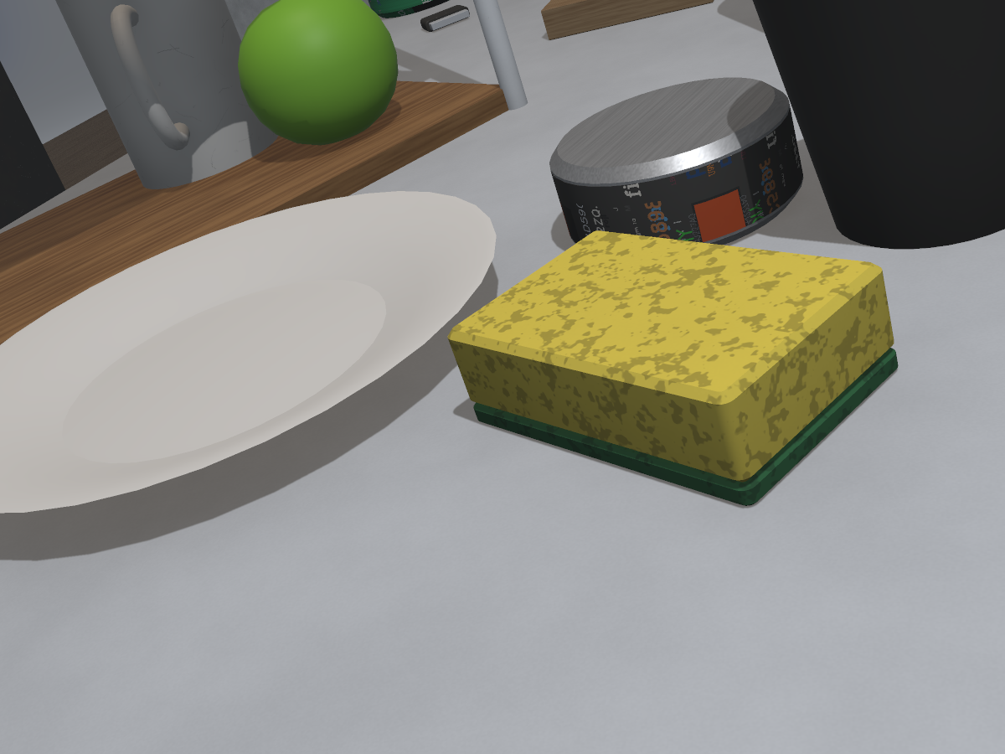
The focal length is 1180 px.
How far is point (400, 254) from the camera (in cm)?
44.6
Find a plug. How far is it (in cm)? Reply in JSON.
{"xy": [445, 18], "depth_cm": 84.6}
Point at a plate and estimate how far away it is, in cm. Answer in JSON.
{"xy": [228, 342], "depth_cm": 43.8}
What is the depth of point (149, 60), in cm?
60.2
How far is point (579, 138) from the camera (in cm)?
42.0
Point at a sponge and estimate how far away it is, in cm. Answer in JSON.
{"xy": [681, 357], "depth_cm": 27.2}
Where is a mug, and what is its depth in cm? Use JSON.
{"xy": [181, 78], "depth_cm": 61.0}
